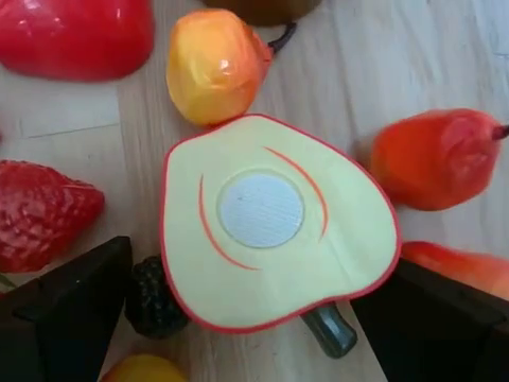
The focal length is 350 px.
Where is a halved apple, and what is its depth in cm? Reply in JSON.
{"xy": [280, 231], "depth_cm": 7.5}
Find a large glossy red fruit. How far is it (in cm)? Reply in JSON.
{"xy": [39, 206], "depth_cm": 8.7}
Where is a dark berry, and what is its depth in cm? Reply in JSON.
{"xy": [155, 314], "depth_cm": 9.3}
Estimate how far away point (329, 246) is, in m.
0.07
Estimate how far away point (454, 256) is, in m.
0.09
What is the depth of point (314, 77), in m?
0.11
